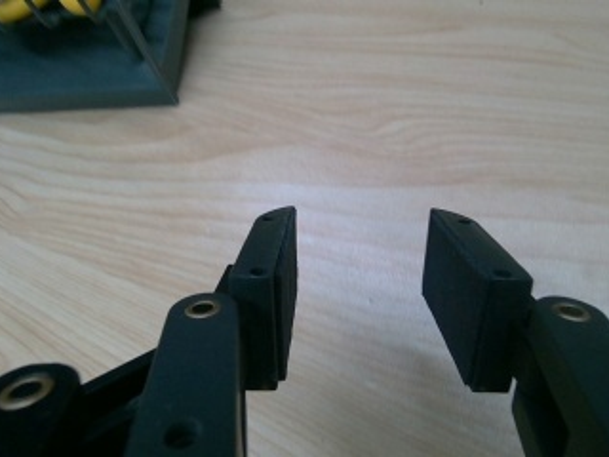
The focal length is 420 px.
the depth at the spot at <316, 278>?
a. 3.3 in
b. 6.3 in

b

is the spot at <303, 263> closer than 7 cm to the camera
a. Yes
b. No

b

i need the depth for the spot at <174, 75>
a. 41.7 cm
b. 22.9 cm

b

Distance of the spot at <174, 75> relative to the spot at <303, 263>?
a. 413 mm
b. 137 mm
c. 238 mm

b

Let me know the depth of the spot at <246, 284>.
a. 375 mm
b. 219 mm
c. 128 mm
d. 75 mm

d

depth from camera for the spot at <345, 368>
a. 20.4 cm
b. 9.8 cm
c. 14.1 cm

c

